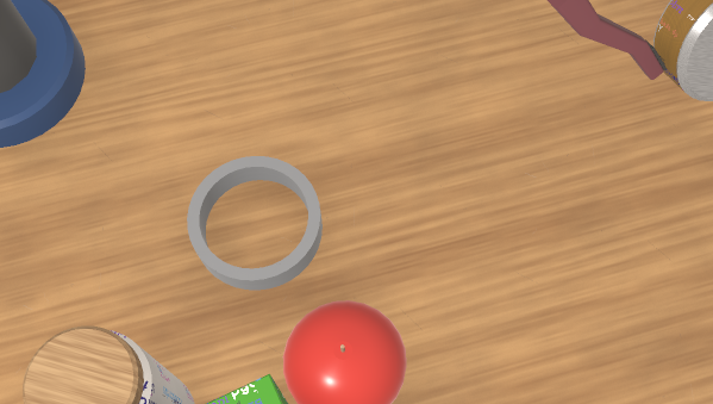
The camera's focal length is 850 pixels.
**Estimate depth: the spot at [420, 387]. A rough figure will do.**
Roughly 572 mm.

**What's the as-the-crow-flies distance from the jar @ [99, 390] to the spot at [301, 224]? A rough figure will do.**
I'd say 221 mm.

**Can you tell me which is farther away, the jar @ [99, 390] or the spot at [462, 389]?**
The spot at [462, 389], it's more distant.

